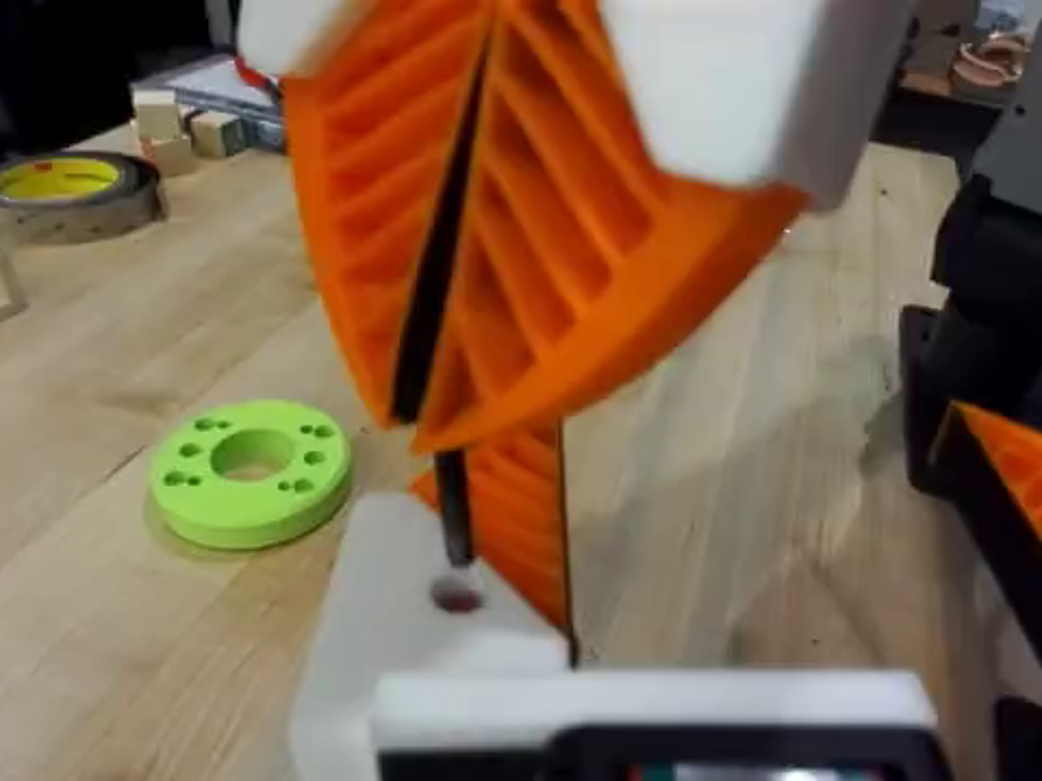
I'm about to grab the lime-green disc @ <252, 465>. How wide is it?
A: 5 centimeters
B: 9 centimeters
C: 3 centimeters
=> B: 9 centimeters
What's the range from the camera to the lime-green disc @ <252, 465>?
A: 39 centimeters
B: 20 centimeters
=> A: 39 centimeters
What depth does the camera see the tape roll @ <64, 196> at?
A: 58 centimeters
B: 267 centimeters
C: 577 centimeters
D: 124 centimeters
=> A: 58 centimeters
